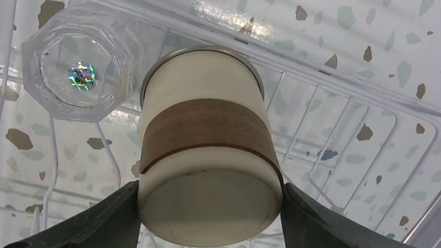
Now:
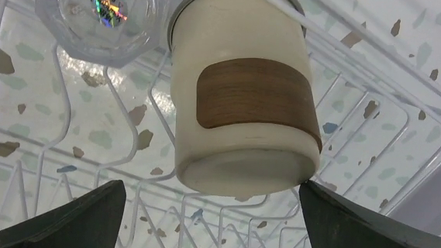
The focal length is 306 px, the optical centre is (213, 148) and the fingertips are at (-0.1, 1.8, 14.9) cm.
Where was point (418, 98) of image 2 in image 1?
[406, 110]
